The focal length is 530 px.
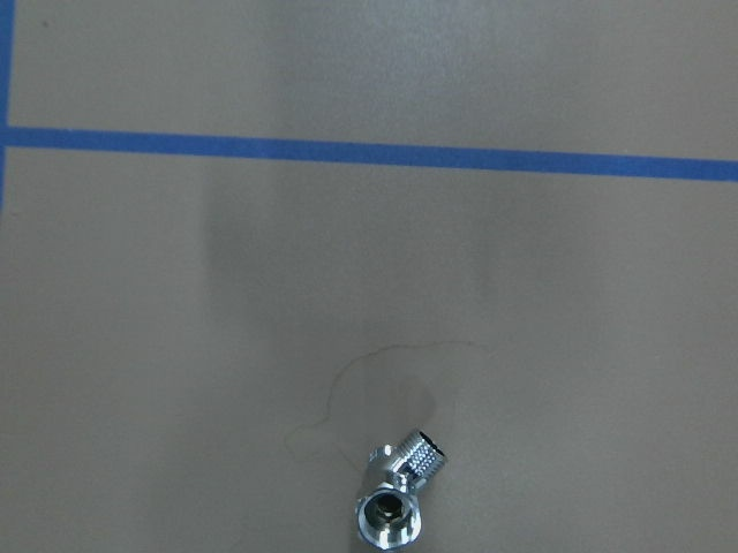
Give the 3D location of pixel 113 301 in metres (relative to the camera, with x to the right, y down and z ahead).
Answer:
(-0.126, 0.013, 0.263)

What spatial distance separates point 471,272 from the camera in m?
0.258

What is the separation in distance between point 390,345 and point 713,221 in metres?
0.166

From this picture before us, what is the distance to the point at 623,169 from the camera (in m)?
0.255

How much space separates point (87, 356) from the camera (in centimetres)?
26.4

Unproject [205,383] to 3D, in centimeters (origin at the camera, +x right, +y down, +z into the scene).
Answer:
(-8.1, 5.4, 26.2)

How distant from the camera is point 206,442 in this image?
10.35 inches

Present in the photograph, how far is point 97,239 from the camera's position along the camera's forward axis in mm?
263

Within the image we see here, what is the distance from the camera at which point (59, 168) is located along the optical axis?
0.262m

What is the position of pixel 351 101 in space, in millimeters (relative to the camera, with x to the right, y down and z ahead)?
(-9, -84, 258)

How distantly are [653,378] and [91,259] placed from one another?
28.1 cm

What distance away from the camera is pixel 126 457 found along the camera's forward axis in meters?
0.264

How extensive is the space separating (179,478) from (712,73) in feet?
1.068

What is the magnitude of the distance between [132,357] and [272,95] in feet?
0.482

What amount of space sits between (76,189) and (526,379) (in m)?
0.240

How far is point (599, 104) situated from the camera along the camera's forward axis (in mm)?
255

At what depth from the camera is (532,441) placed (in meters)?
0.259

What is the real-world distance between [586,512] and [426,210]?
0.167 meters
